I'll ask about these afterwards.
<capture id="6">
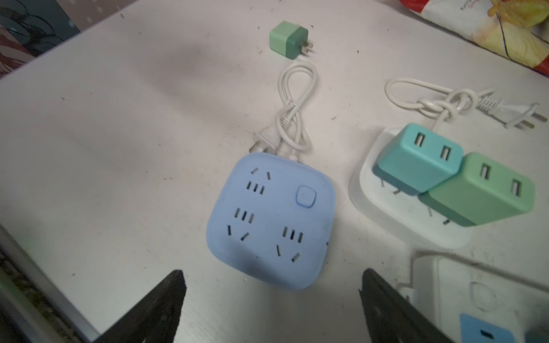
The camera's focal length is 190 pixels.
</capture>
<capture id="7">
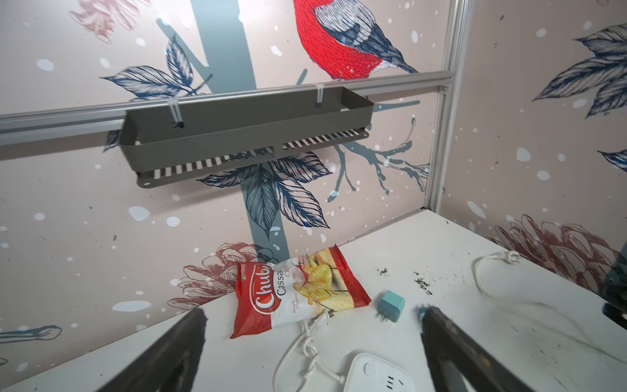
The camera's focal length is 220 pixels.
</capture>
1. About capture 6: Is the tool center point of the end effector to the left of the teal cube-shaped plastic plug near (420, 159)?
yes
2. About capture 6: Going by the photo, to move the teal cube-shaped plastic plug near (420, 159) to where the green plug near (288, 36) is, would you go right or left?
left
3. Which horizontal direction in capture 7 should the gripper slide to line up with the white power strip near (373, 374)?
right
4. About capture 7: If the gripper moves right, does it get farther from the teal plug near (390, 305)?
no
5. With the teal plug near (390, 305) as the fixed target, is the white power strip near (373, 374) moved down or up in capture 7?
up
